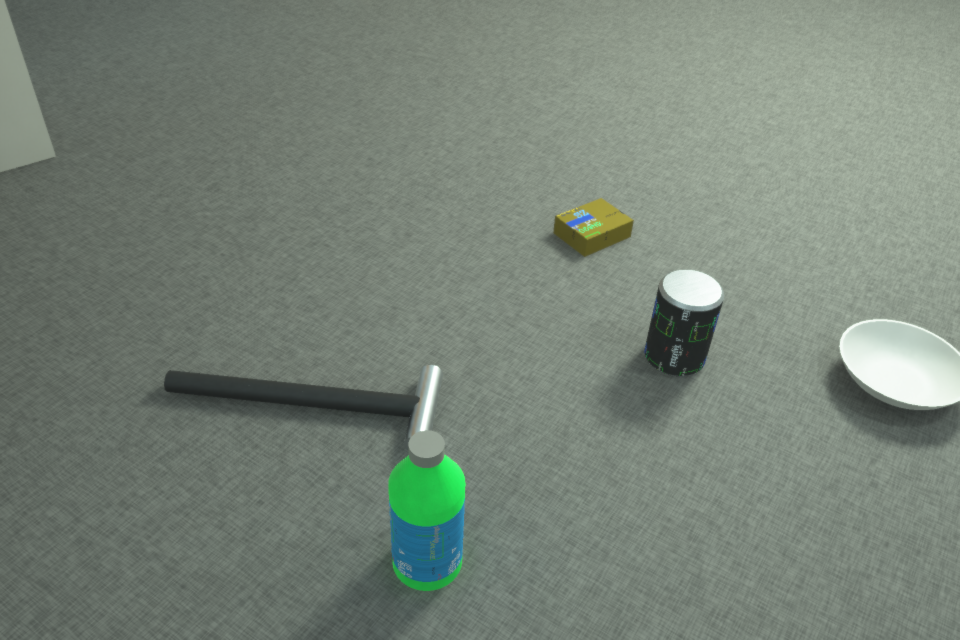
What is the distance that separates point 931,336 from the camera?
1035 millimetres

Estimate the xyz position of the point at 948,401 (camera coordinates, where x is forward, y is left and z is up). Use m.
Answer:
(0.968, -0.534, -0.093)

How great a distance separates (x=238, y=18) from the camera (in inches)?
70.09

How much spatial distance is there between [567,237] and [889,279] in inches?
17.65

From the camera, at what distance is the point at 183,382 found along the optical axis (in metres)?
0.95

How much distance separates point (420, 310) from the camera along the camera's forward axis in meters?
1.09

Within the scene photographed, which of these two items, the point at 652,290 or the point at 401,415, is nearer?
the point at 401,415

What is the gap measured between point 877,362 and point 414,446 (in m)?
0.64

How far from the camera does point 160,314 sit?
1.06 meters

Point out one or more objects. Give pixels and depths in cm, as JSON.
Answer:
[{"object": "can", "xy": [683, 322], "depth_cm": 95.6}, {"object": "hammer", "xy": [320, 395], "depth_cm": 93.8}]

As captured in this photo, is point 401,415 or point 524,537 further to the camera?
point 401,415

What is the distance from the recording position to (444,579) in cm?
78.3

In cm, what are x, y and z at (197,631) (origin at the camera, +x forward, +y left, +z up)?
(74.9, 24.9, -27.5)

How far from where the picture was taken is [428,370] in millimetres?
969

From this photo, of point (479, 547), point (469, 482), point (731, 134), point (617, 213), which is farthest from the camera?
point (731, 134)

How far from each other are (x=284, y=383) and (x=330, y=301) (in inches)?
7.02

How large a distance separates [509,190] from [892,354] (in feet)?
1.93

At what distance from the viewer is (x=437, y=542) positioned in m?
0.74
